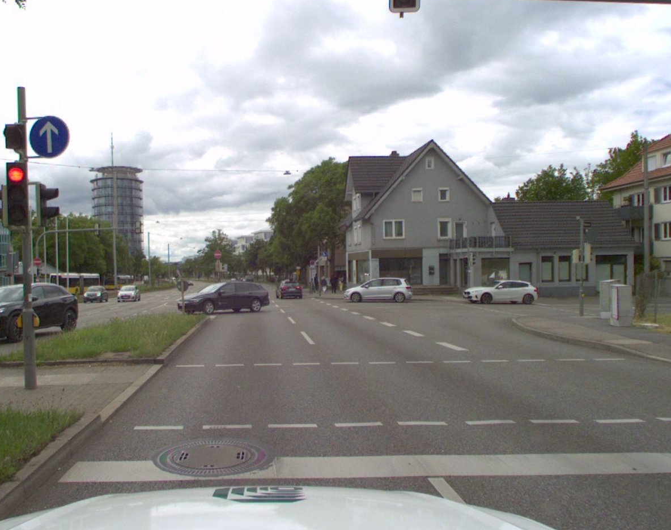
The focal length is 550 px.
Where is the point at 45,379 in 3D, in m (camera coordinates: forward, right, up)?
(7.96, -4.57, -1.78)

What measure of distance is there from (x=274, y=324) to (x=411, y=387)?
1049cm

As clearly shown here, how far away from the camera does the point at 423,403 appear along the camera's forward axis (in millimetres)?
6906

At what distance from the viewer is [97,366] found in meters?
9.05

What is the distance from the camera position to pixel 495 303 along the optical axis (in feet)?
117

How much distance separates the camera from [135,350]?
33.5ft

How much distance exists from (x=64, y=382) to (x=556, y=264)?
40.0 m

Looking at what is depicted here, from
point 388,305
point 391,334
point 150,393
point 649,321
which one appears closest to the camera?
point 150,393

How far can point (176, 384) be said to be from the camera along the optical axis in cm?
776

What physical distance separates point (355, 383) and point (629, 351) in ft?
21.5

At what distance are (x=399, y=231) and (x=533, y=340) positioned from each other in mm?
31640

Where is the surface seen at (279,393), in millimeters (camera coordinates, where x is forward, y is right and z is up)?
(7347, -803, -1716)

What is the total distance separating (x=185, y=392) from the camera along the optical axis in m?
7.23

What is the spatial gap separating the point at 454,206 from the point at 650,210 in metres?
13.1

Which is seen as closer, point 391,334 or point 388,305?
point 391,334

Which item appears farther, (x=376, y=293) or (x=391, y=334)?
(x=376, y=293)

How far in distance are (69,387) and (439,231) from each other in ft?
132

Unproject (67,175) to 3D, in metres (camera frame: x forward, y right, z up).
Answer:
(7.46, -3.89, 1.28)

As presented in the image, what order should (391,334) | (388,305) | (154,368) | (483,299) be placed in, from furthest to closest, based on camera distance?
(483,299), (388,305), (391,334), (154,368)

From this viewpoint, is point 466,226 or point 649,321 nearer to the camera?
point 649,321

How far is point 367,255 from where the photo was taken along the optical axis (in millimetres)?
46153

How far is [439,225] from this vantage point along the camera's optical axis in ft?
149

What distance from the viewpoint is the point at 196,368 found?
9.19 meters
